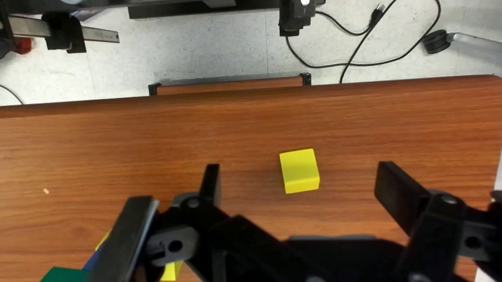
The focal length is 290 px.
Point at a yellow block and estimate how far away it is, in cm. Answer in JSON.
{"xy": [299, 163], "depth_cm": 24.7}
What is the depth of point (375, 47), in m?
0.99
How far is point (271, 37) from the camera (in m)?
0.97
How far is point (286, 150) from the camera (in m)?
0.25
